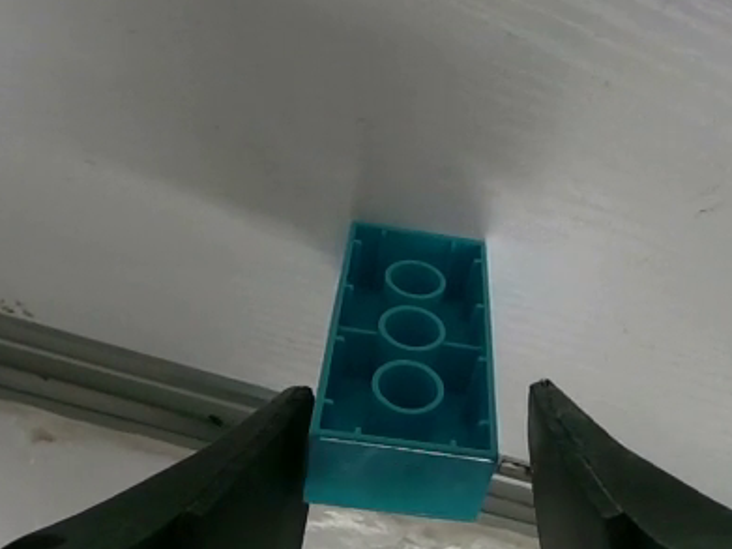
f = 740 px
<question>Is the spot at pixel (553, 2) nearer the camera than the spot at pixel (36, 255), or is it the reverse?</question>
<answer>Comparing how far the spot at pixel (553, 2) and the spot at pixel (36, 255) are from the camera, the nearer is the spot at pixel (553, 2).</answer>
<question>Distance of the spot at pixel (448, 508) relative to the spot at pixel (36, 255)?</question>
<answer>The straight-line distance between the spot at pixel (36, 255) and the spot at pixel (448, 508) is 117 mm.</answer>
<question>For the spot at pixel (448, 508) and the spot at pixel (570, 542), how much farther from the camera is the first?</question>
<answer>Behind the spot at pixel (570, 542), at a greater camera distance, sits the spot at pixel (448, 508), by 37 mm.</answer>
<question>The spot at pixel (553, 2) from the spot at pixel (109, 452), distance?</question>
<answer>The spot at pixel (109, 452) lies at a distance from the spot at pixel (553, 2) of about 177 mm.</answer>
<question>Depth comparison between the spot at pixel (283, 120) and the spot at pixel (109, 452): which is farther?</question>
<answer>Measured from the camera, the farther of the spot at pixel (283, 120) and the spot at pixel (109, 452) is the spot at pixel (109, 452).</answer>
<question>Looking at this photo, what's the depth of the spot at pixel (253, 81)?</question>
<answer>The camera's distance to the spot at pixel (253, 81) comes out to 152 mm.</answer>
